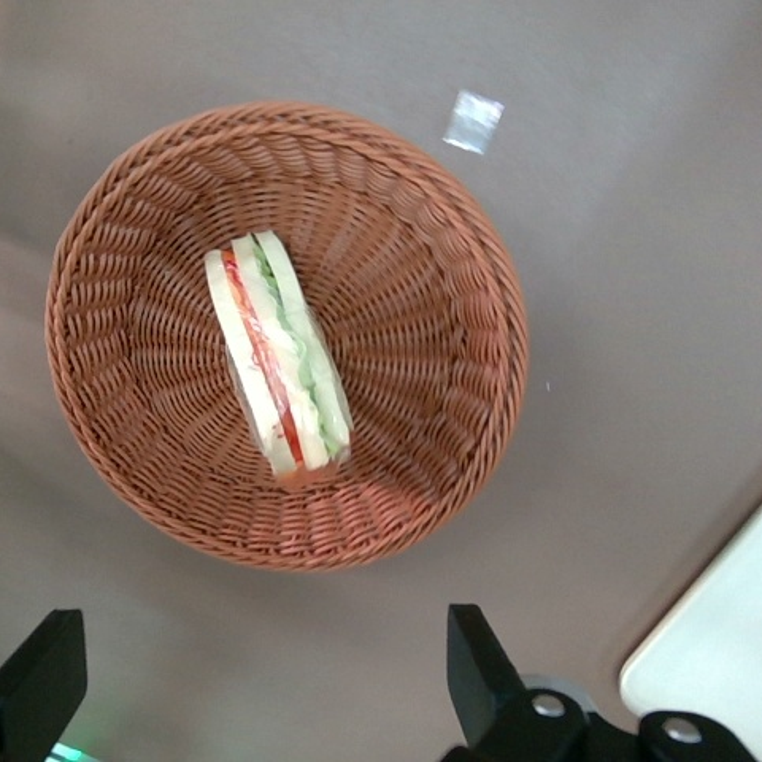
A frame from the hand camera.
Which one is closer up, the basket or the sandwich? Answer in a sentence. -> For the basket versus the sandwich, closer to the camera is the sandwich.
From this photo, how wide is the basket? (Unit: m) Answer in a sentence. -> For the basket, the width is 0.290 metres.
Tell me the width of the sandwich in the real world. (Unit: m) Answer in a sentence. -> The sandwich measures 0.051 metres across.
